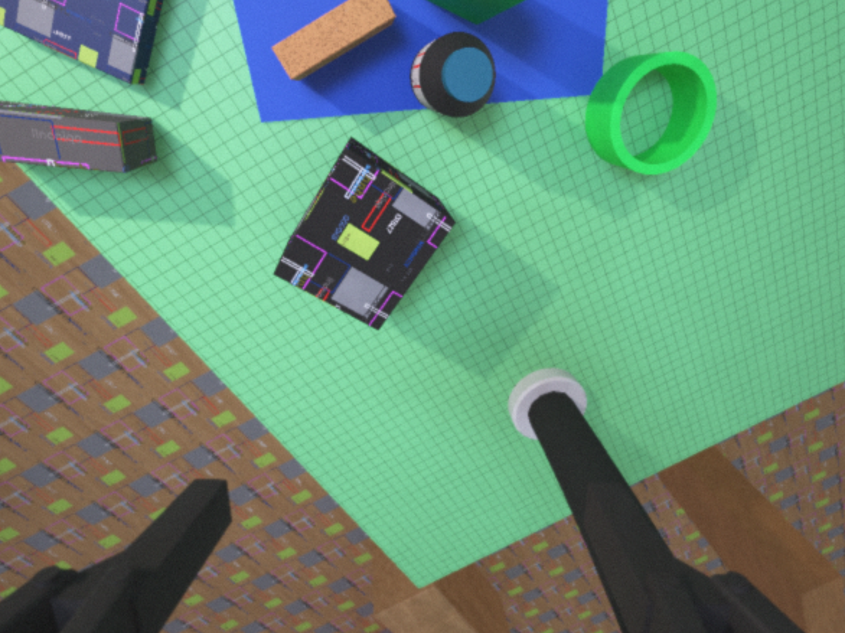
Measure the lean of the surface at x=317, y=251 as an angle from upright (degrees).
~90°
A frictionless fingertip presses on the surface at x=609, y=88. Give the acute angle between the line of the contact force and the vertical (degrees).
~90°
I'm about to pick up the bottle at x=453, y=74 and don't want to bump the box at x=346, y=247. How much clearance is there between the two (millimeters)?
~55 mm
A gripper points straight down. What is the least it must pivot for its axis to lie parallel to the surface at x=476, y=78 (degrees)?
~90°
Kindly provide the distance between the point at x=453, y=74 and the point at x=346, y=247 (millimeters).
~139 mm
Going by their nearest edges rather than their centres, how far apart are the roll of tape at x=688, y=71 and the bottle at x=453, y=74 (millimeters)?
~107 mm
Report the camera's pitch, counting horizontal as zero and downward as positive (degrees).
~63°
